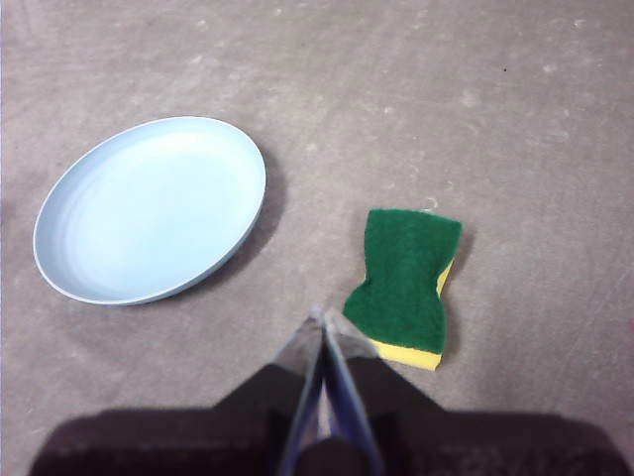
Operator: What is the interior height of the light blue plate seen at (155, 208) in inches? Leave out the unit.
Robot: 0.8
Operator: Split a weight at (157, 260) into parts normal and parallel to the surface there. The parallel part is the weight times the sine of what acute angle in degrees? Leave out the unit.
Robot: 1
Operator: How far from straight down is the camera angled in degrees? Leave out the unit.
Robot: 36
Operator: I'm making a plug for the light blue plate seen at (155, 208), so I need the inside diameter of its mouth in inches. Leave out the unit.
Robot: 7.5
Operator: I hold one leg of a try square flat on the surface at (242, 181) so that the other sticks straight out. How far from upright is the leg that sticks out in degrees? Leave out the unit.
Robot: 26
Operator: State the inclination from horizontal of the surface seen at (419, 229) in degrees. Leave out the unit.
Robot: 10
